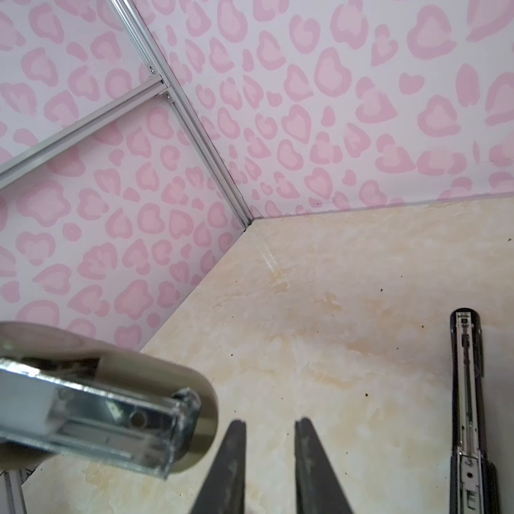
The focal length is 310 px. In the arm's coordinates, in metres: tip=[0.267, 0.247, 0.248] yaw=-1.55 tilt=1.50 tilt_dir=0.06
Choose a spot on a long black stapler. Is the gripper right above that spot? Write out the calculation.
Long black stapler: pixel (467, 413)
Where the gripper would land: below the image
Gap right in the image ≈ 0.080 m
Gap up in the image ≈ 0.105 m
Image right, in the arm's axes = (cos(yaw), sin(yaw)) = (cos(-1.55), sin(-1.55)) = (0.021, -1.000)
Image up, in the arm's axes = (-sin(yaw), cos(yaw)) = (1.000, 0.021)
Move = gap right · image right + gap up · image up = 0.080 · (0.021, -1.000) + 0.105 · (1.000, 0.021) = (0.107, -0.078) m
Goal = tip + move = (0.267, 0.247) + (0.107, -0.078) = (0.374, 0.169) m
Distance to move = √(0.107² + (-0.078)²) = 0.132 m
Lined up (within 0.02 m)? 0.132 ≥ 0.02, so no
